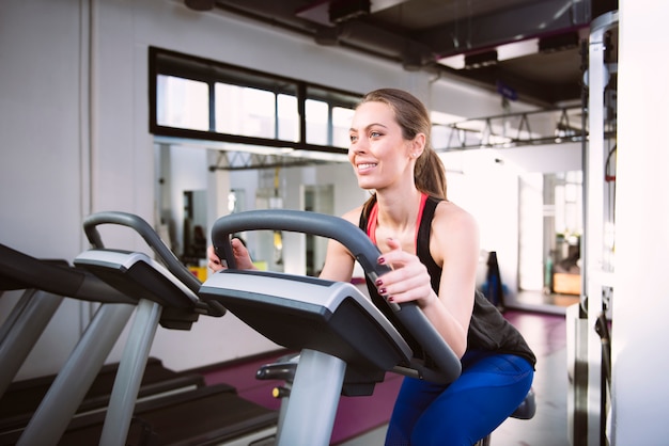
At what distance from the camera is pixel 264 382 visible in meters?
4.48

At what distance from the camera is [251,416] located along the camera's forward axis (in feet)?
10.1

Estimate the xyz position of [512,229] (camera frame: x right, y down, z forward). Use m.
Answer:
(2.76, 0.11, 8.27)

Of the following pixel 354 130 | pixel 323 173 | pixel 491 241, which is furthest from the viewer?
pixel 323 173

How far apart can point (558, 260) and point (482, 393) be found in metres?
8.43

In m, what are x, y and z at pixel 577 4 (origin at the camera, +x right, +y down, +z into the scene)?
(2.52, -2.27, 5.53)

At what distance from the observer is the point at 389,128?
138cm

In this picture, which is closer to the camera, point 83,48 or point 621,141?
point 621,141

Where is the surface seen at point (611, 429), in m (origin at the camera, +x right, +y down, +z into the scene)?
(0.89, 0.67, 1.72)

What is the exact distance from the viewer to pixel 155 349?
443cm

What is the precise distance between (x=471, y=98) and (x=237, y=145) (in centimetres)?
450

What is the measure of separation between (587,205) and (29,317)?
293 centimetres

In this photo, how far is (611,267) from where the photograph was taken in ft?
10.3

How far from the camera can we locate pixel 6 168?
3.79m

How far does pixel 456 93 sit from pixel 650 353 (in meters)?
6.86

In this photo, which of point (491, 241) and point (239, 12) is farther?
point (491, 241)

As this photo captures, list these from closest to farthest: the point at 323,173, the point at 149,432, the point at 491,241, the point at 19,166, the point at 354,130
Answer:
the point at 354,130
the point at 149,432
the point at 19,166
the point at 491,241
the point at 323,173

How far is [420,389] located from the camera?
1.69m

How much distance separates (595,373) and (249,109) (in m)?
4.01

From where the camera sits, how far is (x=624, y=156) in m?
1.61

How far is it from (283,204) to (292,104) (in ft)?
17.2

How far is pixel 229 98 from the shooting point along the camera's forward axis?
5.36 m
